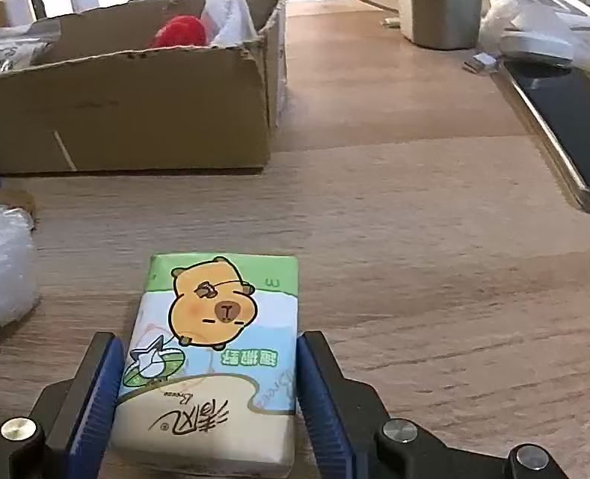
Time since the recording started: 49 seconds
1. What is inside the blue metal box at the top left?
The box is brown cardboard, not blue metal.
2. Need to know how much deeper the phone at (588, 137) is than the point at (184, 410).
12.9 centimetres
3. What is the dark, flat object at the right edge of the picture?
A phone.
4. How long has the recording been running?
The recording has been running for 49 seconds.
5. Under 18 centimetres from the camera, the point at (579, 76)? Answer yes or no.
no
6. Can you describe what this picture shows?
A gripper's two fingers are around a small tissue pack with a cartoon animal on it, on a wooden table with a cardboard box and a phone nearby.
